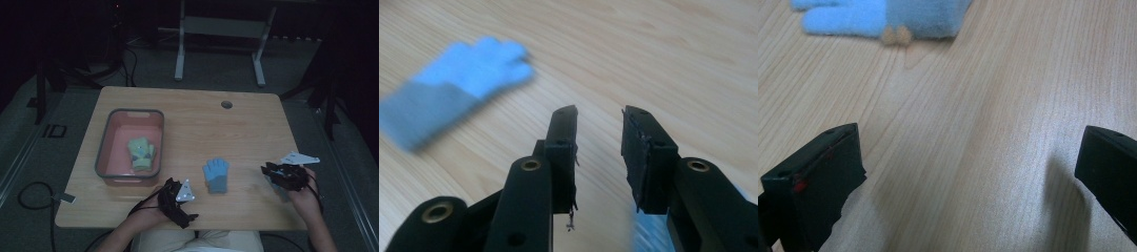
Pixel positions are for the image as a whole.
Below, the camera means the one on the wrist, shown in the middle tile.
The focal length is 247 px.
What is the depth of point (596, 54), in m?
0.238
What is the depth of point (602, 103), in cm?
20.7
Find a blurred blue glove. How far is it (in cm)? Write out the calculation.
Position in the image: (450, 88)
Edges: (381, 130), (519, 44)
Size in pixels = √((519 − 381)² + (130 − 44)²) = 163 px
Real size ≈ 13.3 cm
Depth = focal length × real size / size in pixels = 247 × 13.3 / 163 = 20.2 cm
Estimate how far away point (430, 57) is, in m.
0.232
